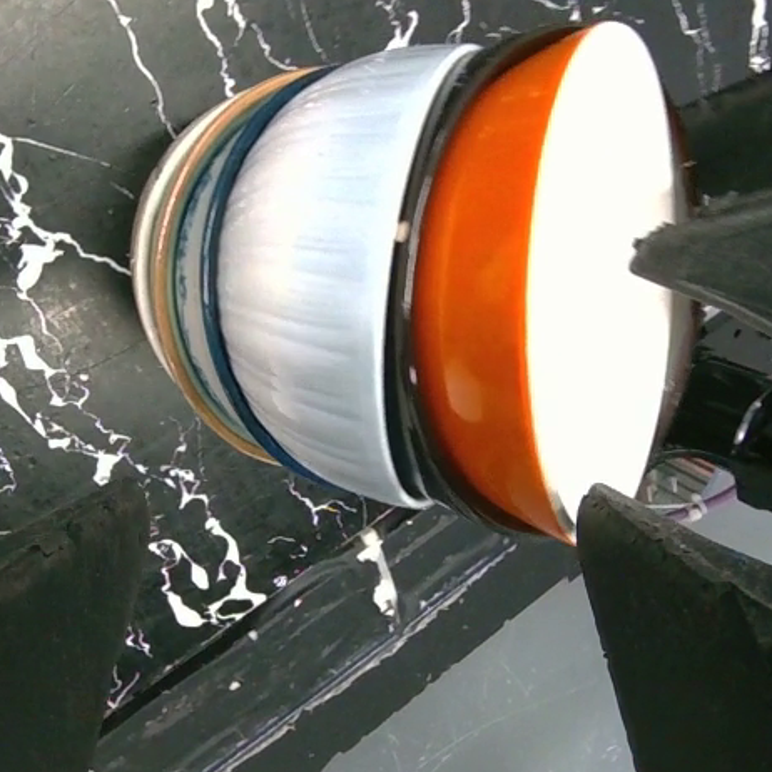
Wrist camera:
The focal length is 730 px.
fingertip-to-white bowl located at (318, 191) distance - 63 mm
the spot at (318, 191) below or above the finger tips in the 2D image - above
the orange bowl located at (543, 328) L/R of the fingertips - right
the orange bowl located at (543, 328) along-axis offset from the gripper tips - 17 mm
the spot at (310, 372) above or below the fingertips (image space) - above
